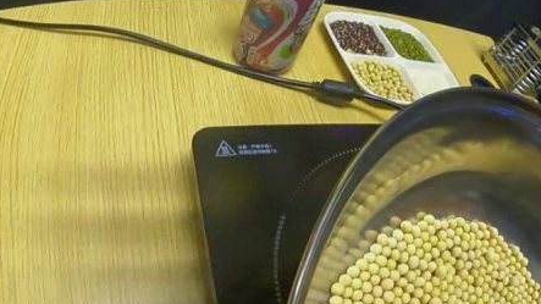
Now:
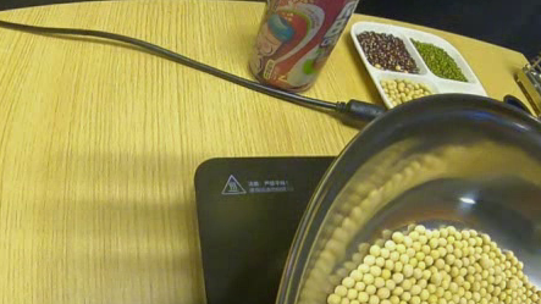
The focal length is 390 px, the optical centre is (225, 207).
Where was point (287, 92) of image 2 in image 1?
[268, 74]
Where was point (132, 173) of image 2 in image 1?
[135, 148]
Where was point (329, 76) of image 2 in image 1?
[304, 59]
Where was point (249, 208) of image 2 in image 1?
[241, 172]
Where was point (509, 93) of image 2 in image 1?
[475, 72]
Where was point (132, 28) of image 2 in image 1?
[126, 22]
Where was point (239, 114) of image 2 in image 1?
[226, 95]
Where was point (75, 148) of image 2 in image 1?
[82, 128]
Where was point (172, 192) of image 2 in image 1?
[171, 162]
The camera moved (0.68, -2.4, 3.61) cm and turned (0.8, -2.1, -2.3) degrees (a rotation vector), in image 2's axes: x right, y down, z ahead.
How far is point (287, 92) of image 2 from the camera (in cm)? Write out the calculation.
Match in image 1: (268, 74)
Lens distortion: too large to triangulate
Estimated depth: about 29.9 cm
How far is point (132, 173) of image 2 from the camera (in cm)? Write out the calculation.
Match in image 1: (135, 148)
Lens distortion: too large to triangulate
Estimated depth: about 25.6 cm
